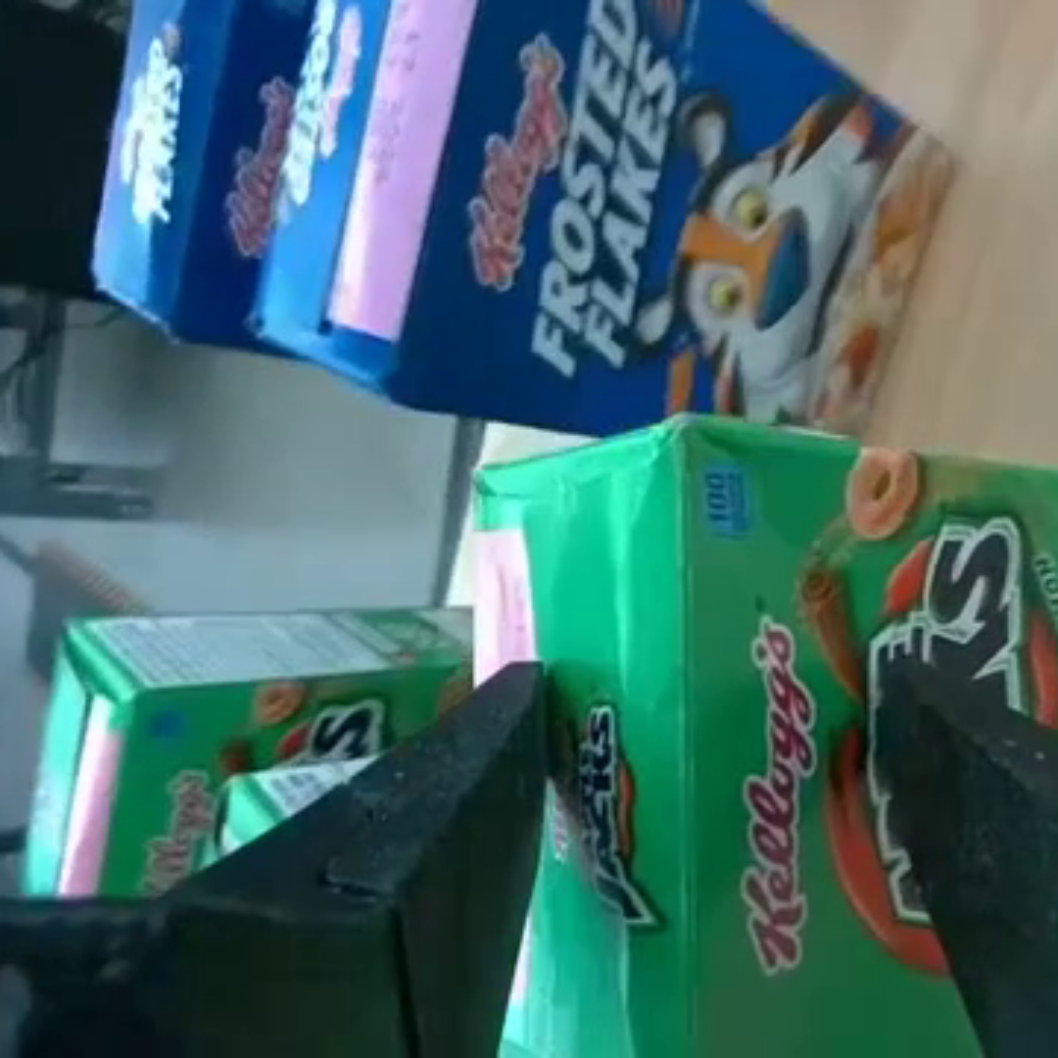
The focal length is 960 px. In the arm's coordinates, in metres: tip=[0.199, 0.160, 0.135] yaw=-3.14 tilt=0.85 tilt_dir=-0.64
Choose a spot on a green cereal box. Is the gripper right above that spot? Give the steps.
Green cereal box: at (721, 556)
Going straight down, the gripper lands at: (722, 703)
Error right in the image ≈ 0.011 m
Error up in the image ≈ 0.015 m
Image right, in the arm's axes = (cos(yaw), sin(yaw)) = (cos(-3.14), sin(-3.14)) = (-1.000, -0.002)
Image up, in the arm's axes = (-sin(yaw), cos(yaw)) = (0.002, -1.000)
Move = error right × image right + error up × image up = 0.011 × (-1.000, -0.002) + 0.015 × (0.002, -1.000) = (-0.011, -0.015) m
Target = tip + move = (0.199, 0.160) + (-0.011, -0.015) = (0.188, 0.145) m
Distance to move = √((-0.011)² + (-0.015)²) = 0.019 m
Lined up (within 0.02 m)? 0.019 < 0.02, so yes
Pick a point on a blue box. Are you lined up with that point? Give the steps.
Blue box: at (218, 48)
Going straight down, the gripper lands at: (722, 703)
Error right in the image ≈ -0.091 m
Error up in the image ≈ 0.111 m
Image right, in the arm's axes = (cos(yaw), sin(yaw)) = (cos(-3.14), sin(-3.14)) = (-1.000, -0.002)
Image up, in the arm's axes = (-sin(yaw), cos(yaw)) = (0.002, -1.000)
Move = error right × image right + error up × image up = -0.091 × (-1.000, -0.002) + 0.111 × (0.002, -1.000) = (0.091, -0.111) m
Target = tip + move = (0.199, 0.160) + (0.091, -0.111) = (0.290, 0.049) m
Distance to move = √(0.091² + (-0.111)²) = 0.144 m
Lined up (within 0.02 m)? 0.144 ≥ 0.02, so no
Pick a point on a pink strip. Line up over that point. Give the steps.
Pink strip: at (427, 89)
Going straight down, the gripper lands at: (722, 703)
Error right in the image ≈ -0.026 m
Error up in the image ≈ 0.075 m
Image right, in the arm's axes = (cos(yaw), sin(yaw)) = (cos(-3.14), sin(-3.14)) = (-1.000, -0.002)
Image up, in the arm's axes = (-sin(yaw), cos(yaw)) = (0.002, -1.000)
Move = error right × image right + error up × image up = -0.026 × (-1.000, -0.002) + 0.075 × (0.002, -1.000) = (0.026, -0.075) m
Target = tip + move = (0.199, 0.160) + (0.026, -0.075) = (0.225, 0.085) m
Distance to move = √(0.026² + (-0.075)²) = 0.079 m
Lined up before moving (within 0.02 m)? 0.079 ≥ 0.02, so no
